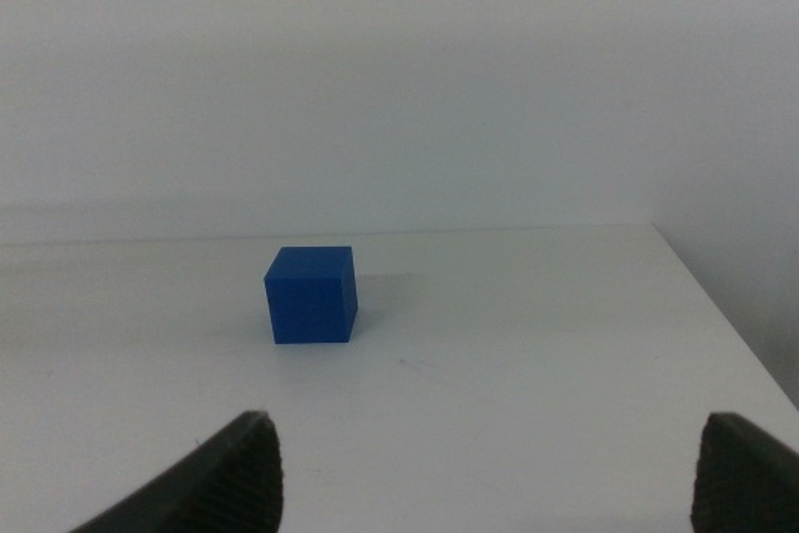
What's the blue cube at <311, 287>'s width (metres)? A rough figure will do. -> 0.06
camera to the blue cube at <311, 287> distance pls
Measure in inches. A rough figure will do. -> 18
